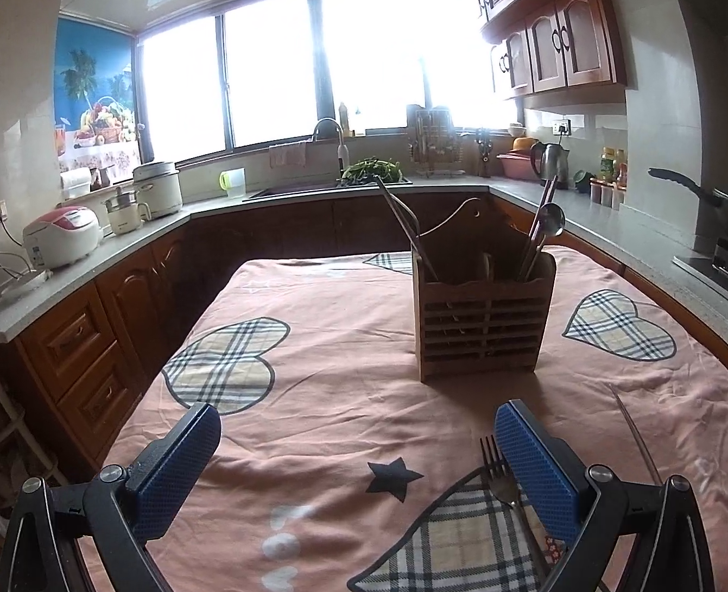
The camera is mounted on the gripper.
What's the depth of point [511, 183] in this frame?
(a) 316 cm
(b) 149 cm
b
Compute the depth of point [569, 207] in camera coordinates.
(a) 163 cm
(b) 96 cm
b
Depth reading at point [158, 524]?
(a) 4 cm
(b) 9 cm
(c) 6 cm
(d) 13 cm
c
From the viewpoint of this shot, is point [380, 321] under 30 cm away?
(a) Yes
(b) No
b
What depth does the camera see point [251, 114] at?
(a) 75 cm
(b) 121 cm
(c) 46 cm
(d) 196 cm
d
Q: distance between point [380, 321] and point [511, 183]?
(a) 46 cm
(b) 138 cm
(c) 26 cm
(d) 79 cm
b
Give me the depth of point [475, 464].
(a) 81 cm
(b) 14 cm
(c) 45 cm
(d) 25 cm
d
